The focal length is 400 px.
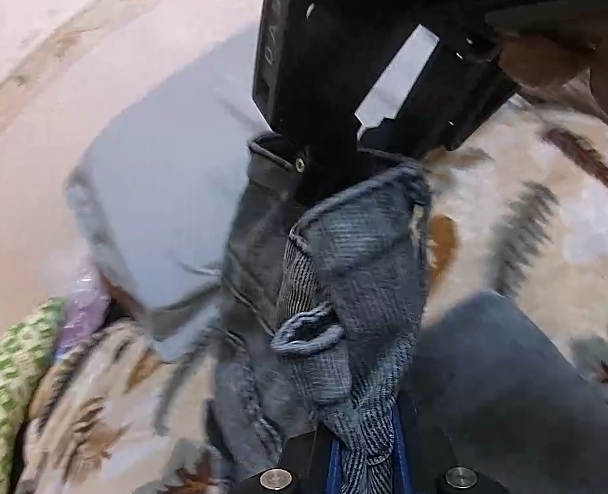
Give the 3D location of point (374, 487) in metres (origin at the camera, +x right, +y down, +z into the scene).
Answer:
(0.017, 0.063, 0.091)

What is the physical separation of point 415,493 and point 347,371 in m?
0.03

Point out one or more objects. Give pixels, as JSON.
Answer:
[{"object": "jeans", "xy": [360, 270]}]

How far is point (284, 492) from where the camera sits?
0.07 meters

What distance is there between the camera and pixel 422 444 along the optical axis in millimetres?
82

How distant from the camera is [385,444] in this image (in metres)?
0.09

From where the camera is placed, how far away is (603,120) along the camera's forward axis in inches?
14.66

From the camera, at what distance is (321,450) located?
0.280 feet

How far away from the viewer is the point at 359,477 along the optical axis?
3.49 inches

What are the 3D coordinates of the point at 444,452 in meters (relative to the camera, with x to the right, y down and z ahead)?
(0.031, 0.046, 0.079)

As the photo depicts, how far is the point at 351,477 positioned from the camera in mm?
88

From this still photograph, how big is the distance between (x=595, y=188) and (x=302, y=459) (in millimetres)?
376

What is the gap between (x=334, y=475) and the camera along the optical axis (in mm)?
79
